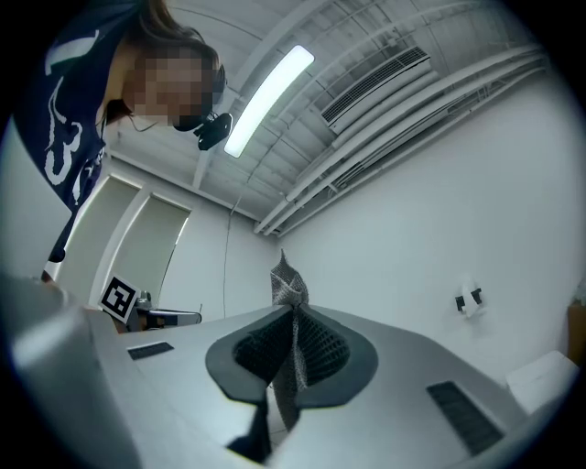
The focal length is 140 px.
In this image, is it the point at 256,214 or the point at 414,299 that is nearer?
the point at 414,299

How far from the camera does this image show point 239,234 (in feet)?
7.765

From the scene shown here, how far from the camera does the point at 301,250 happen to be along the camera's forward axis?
2160 millimetres

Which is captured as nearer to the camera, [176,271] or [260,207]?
[176,271]

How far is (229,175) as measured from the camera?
1984 millimetres

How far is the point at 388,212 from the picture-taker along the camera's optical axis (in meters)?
1.296

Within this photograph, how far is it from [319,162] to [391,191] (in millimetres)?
997

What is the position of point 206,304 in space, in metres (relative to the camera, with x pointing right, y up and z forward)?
(-1.195, -0.899, 1.529)

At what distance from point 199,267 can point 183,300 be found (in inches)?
19.37

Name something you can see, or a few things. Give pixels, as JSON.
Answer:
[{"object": "grey cloth", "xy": [289, 287]}]

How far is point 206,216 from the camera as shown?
2074mm

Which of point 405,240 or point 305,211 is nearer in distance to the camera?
point 405,240

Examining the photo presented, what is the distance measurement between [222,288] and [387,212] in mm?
2301

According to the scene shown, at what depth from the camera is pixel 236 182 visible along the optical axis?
211.6cm

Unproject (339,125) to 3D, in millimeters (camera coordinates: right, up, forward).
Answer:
(455, 1212, 1242)

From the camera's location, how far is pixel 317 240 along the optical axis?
198.2cm

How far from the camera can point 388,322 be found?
36.73 inches

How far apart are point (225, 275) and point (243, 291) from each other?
0.362 metres
